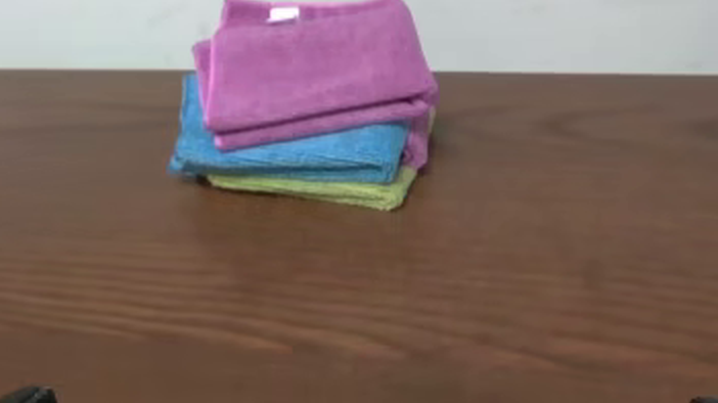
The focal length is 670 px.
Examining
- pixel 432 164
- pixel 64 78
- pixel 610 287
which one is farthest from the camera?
pixel 64 78

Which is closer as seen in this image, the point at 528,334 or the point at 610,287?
the point at 528,334

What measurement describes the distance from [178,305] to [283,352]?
73 millimetres

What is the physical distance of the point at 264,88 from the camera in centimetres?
41.1

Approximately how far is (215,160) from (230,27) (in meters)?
0.094

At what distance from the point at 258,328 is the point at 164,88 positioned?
0.350 meters

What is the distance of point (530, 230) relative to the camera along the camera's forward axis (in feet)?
1.336

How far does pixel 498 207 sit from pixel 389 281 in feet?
0.326

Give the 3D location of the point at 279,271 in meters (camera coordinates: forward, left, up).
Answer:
(0.387, 0.046, -0.040)

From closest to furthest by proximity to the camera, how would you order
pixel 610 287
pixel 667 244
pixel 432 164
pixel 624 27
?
pixel 610 287 < pixel 667 244 < pixel 432 164 < pixel 624 27

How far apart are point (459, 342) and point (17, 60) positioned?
24.06 inches

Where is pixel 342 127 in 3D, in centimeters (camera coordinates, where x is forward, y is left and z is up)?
(41.6, 1.0, 4.6)

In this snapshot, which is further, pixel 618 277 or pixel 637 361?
pixel 618 277

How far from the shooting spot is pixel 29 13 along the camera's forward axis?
683mm

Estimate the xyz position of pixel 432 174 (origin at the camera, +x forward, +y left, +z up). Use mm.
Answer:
(468, -52, 19)

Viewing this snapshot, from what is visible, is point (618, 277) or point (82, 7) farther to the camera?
point (82, 7)

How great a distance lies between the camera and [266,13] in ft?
1.547

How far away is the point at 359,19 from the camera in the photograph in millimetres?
449

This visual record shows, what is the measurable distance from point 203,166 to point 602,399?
27.6 cm

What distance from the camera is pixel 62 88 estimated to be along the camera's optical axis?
0.640m

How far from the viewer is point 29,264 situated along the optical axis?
0.410 meters

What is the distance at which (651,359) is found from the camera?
1.035 feet

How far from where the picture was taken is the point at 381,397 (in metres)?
0.307
